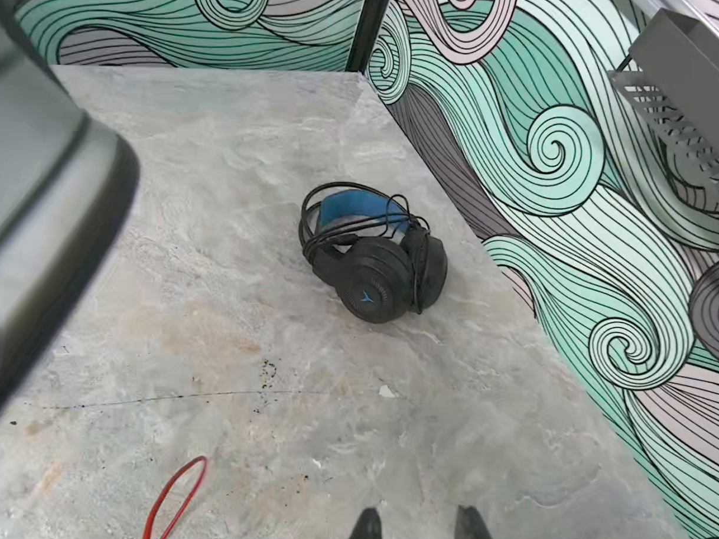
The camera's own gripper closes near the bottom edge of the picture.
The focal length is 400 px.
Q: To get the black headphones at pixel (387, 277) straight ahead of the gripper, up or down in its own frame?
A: down
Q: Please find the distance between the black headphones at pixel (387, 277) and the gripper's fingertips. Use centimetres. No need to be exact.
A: 37 cm
